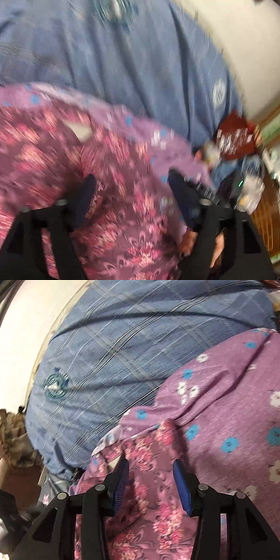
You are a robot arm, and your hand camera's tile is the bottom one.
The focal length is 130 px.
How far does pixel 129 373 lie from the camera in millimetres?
285

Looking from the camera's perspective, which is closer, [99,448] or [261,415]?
[261,415]

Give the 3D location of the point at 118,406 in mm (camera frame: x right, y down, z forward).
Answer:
(-56, -35, 333)

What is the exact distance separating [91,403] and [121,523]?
0.302 meters

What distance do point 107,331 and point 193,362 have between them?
20.8 cm

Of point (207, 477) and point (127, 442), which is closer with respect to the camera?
point (207, 477)

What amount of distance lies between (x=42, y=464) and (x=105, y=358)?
0.816m

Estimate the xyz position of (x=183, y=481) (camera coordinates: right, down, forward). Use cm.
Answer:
(2.8, 4.0, 7.6)

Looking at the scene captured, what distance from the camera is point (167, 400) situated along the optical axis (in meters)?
0.241

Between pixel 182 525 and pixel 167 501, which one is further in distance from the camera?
pixel 167 501

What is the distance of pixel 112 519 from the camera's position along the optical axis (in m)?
0.202

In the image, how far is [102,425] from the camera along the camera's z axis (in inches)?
14.60

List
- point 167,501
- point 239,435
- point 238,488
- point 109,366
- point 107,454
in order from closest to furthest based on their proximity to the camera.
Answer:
point 238,488 < point 239,435 < point 167,501 < point 109,366 < point 107,454

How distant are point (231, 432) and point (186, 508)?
0.124 metres

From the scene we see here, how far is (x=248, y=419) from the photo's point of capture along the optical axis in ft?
0.414

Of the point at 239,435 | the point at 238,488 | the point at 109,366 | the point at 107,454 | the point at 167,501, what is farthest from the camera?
the point at 107,454

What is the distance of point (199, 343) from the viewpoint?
0.705ft

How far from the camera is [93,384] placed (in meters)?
0.321

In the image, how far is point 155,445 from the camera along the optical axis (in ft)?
0.753

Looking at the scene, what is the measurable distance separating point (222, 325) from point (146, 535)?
1.301 feet

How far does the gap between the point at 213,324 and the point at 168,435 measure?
0.797 feet

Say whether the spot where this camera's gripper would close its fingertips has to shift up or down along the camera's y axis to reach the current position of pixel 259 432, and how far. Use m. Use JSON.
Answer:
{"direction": "up", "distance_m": 0.031}

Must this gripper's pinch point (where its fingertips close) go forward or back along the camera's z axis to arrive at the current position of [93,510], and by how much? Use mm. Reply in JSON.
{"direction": "back", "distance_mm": 71}

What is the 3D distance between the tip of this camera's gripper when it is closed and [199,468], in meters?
0.073

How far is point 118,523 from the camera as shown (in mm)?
186

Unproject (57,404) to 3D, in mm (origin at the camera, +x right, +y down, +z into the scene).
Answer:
(-283, -57, 386)

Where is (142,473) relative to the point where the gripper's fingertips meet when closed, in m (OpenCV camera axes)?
(-0.006, 0.051, 0.093)
